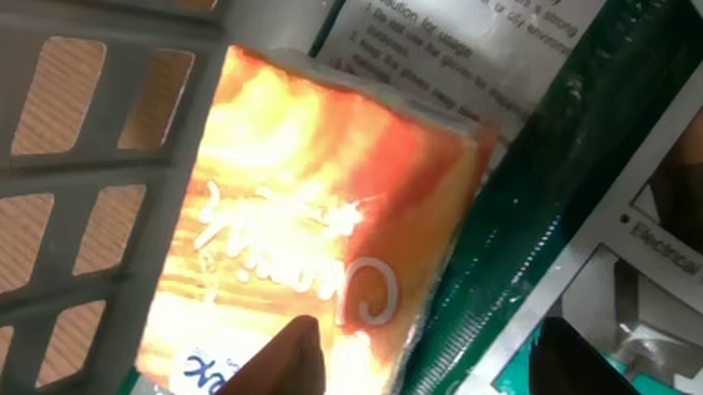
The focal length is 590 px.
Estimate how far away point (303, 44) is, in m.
0.139
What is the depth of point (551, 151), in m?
0.116
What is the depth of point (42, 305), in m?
0.139
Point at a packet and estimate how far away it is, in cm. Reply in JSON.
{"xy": [337, 169], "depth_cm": 10.4}
